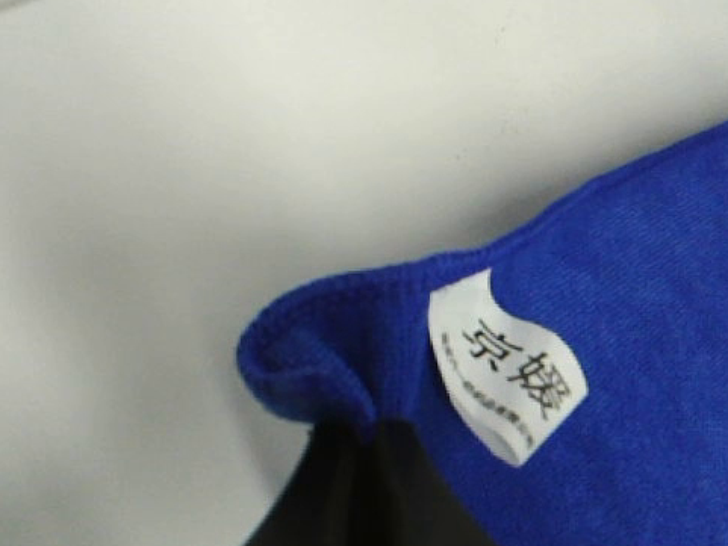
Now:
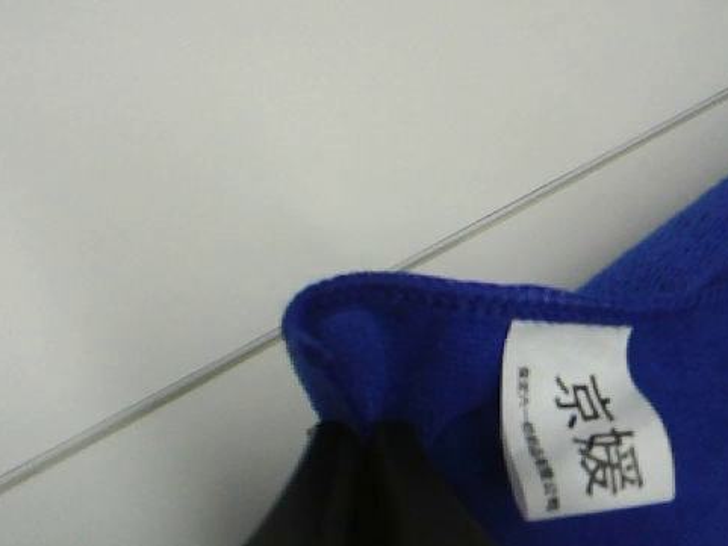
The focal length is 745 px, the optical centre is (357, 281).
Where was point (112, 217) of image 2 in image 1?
out of view
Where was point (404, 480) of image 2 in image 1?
on the gripper
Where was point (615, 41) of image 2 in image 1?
out of view
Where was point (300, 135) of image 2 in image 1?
out of view
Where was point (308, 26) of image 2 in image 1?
out of view
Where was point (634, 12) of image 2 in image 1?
out of view
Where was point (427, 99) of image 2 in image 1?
out of view
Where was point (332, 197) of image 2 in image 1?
out of view
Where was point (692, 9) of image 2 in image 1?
out of view
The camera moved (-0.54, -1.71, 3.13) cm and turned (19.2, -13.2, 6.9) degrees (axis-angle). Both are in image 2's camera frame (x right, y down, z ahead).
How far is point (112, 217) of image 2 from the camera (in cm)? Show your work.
In image 1: out of view, so can't triangulate
Depth by eye ≈ 22.8 cm
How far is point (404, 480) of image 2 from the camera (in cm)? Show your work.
In image 1: it moves with the camera, so can't triangulate
Depth by eye ≈ 9.6 cm
